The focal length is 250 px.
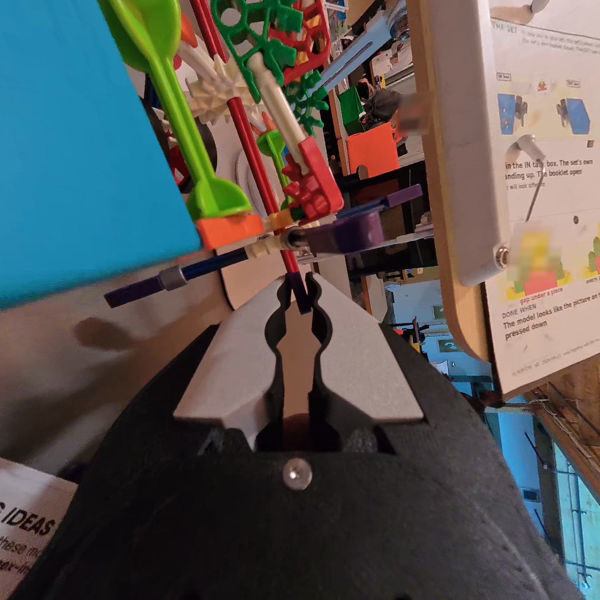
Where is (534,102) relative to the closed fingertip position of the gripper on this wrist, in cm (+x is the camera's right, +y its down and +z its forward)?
(15.9, -11.9, 1.8)

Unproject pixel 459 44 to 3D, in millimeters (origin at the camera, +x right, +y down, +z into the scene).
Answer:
(83, -133, 131)

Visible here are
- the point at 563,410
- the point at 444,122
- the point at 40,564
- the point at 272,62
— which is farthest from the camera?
the point at 563,410

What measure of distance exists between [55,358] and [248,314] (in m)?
0.081

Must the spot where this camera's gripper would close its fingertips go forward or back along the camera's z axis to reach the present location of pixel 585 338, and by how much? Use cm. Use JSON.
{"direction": "forward", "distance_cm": 3.8}

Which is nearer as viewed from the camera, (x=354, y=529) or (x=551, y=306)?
(x=354, y=529)

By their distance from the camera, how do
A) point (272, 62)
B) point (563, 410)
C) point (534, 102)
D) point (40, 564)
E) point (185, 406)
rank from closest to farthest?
point (40, 564), point (185, 406), point (272, 62), point (534, 102), point (563, 410)

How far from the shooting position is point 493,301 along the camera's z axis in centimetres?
16.2

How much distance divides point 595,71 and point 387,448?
319 mm

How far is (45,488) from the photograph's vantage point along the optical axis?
0.276 feet

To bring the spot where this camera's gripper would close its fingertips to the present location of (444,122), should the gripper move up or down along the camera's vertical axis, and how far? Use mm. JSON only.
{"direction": "up", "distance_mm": 87}

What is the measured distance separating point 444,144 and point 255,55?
11.5cm

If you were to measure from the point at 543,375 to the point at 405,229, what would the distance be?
3.530ft

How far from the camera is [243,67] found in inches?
3.50

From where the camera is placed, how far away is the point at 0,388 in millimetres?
88

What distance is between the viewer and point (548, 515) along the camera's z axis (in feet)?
15.592

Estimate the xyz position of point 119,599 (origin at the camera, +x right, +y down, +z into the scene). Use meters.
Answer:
(-0.026, 0.043, 0.036)

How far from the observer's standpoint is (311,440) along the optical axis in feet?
0.527

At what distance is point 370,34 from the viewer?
0.175 meters

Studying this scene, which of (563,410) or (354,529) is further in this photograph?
(563,410)

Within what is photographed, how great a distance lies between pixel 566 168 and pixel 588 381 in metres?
6.354

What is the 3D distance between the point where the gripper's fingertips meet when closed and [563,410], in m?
7.158

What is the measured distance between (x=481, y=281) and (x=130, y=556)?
0.600 feet

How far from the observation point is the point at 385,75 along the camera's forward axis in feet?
11.385

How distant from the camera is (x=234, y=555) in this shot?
4.0 cm

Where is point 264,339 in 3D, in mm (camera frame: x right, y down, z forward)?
(-12, 14, 87)

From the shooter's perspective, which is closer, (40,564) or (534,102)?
(40,564)
